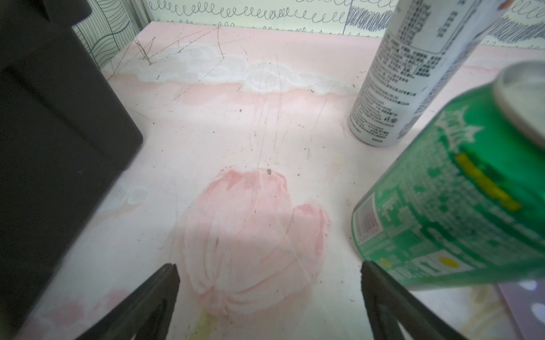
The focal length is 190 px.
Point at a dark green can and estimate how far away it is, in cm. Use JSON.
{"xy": [449, 218], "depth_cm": 7.0}
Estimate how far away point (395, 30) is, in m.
0.13
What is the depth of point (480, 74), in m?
0.27
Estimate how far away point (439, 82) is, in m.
0.14
